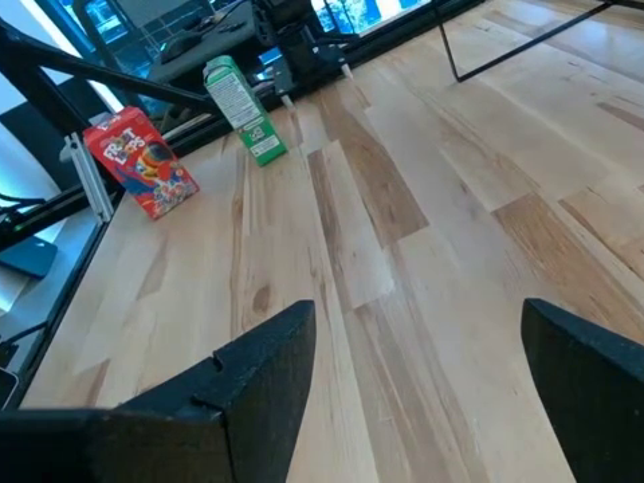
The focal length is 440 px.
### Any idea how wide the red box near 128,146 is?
Around 7.1 centimeters across.

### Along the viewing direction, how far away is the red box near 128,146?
Roughly 52.8 centimeters from the viewpoint.

